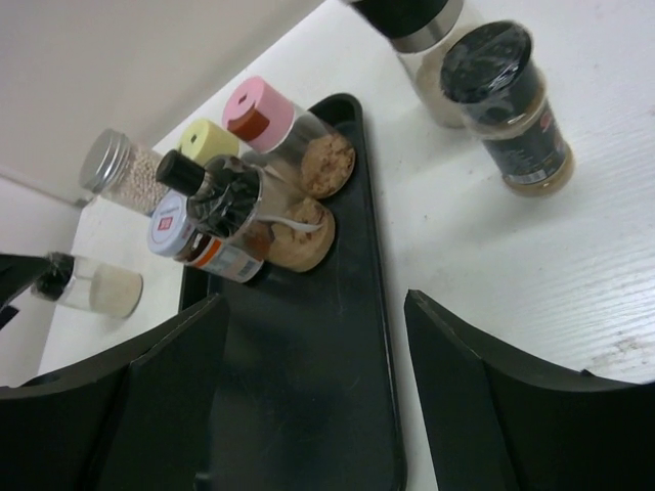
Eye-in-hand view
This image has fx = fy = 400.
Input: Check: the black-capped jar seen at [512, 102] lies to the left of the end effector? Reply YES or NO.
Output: NO
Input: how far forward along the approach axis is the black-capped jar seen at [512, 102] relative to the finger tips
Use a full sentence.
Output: Only counting the approach direction, the black-capped jar seen at [512, 102] is forward of the fingertip plane by 0.082 metres.
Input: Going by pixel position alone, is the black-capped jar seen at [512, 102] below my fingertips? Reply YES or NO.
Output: NO.
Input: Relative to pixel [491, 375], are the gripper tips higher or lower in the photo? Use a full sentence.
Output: The gripper tips are higher in the photo.
